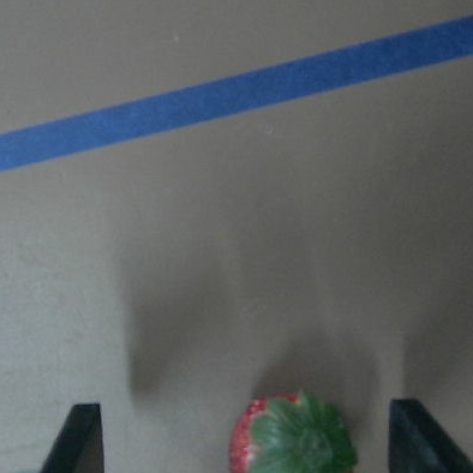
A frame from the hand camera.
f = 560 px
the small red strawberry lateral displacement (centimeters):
right: 1.0
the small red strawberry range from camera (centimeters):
13.6
